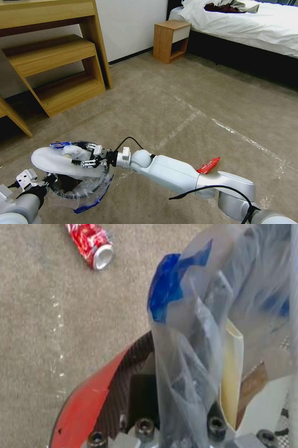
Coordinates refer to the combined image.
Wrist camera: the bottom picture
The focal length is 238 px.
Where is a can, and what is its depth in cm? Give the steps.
Position in the image: (86, 231)
Opposite edges: (72, 240), (96, 224)
Span in pixels = sqrt((96 - 72)^2 + (240 - 224)^2) = 29 px
Real span ≈ 6.1 cm
Distance = focal length * real span / span in pixels = 238 * 6.1 / 29 = 50.1 cm
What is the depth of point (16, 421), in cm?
39.5
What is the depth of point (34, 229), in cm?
50.9
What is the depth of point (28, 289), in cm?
46.6
